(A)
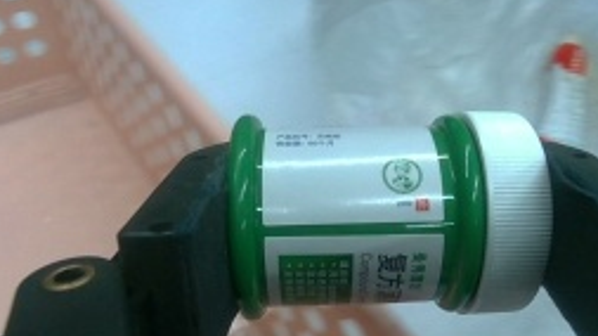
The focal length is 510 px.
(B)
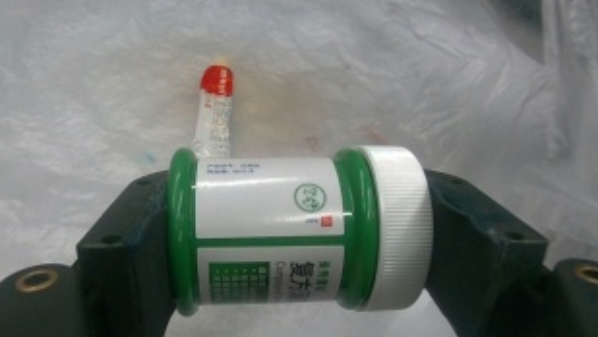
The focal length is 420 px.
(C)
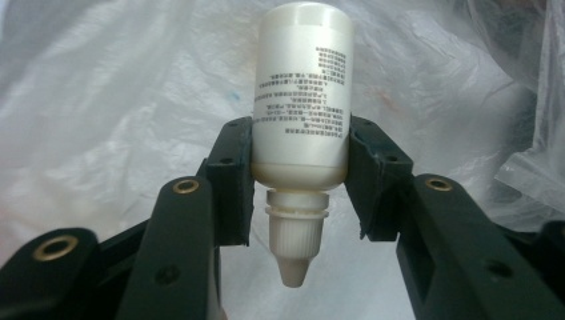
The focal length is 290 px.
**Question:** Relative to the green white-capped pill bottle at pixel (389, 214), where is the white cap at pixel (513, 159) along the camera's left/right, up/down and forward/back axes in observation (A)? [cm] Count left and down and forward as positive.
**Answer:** [-2.1, -0.9, 0.3]

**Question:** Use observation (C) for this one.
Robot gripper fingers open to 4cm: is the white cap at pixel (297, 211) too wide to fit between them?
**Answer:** No

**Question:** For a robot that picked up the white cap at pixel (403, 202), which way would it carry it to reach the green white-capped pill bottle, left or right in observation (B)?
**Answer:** left

